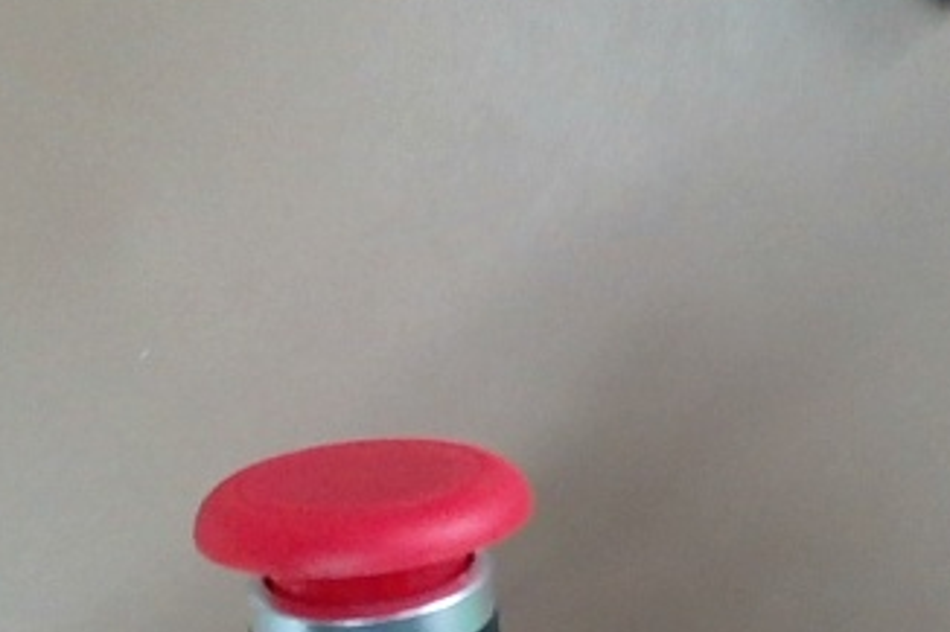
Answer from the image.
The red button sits 123 mm from the camera.
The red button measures 36 mm across.
